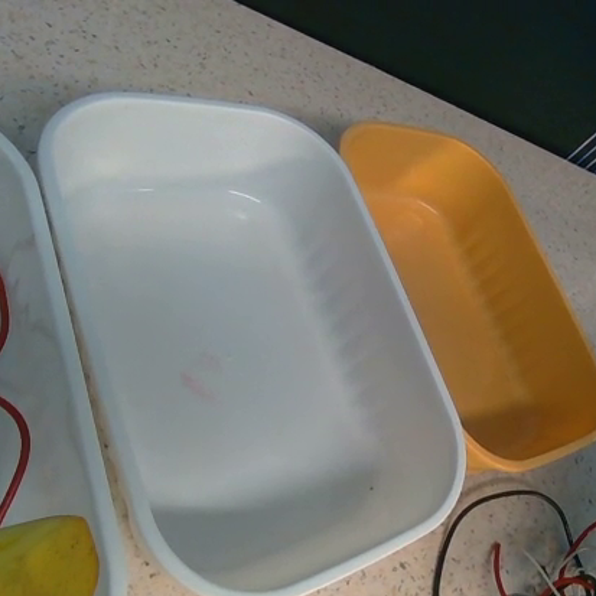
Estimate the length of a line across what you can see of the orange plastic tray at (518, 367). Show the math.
Physical size ≈ 24.5 cm
Opposite edges: (416, 128), (552, 461)
Size in pixels = √((552 - 416)² + (461 - 128)²) = 360 px
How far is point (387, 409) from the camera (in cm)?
31.8
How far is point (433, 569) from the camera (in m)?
0.326
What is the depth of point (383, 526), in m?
0.278
